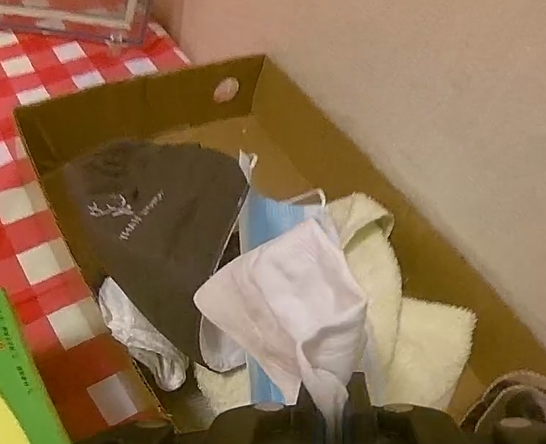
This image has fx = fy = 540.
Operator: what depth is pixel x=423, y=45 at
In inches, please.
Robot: roughly 12.4 inches
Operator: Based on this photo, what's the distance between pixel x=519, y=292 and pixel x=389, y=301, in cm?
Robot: roughly 8.3 centimeters
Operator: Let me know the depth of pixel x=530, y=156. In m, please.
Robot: roughly 0.279 meters
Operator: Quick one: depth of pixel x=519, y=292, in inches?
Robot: roughly 12.2 inches
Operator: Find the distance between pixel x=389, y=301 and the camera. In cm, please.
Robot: roughly 32.8 centimeters
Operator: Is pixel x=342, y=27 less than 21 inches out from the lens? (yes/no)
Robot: yes
